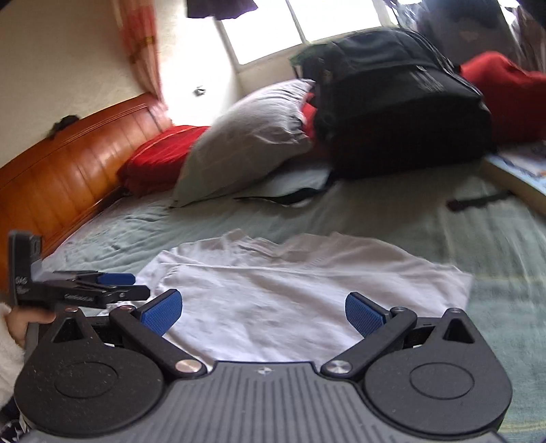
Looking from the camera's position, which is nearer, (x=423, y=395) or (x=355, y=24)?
(x=423, y=395)

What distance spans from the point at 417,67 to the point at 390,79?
2.73 inches

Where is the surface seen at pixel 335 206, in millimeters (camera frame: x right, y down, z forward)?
(115, -45, 398)

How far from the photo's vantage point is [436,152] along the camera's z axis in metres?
0.347

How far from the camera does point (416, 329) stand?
0.074m

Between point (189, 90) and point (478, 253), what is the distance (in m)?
2.229

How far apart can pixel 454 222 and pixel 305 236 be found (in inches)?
7.94

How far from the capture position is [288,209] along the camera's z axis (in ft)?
1.459

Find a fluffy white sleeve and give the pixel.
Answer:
[8, 357]

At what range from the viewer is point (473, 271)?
0.189 m

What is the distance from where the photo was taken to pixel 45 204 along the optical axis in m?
0.935

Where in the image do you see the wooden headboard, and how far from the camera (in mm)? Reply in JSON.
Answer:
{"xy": [57, 170], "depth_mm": 987}

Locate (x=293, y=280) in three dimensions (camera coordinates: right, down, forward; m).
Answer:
(0.033, 0.050, 0.274)

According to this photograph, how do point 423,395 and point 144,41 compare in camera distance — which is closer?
point 423,395

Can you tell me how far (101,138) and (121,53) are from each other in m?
0.713

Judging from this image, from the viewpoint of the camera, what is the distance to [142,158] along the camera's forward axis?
102.2 cm

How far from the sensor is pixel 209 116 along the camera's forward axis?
6.781 feet

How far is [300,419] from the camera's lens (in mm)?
38

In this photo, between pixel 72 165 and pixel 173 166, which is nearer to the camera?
pixel 173 166
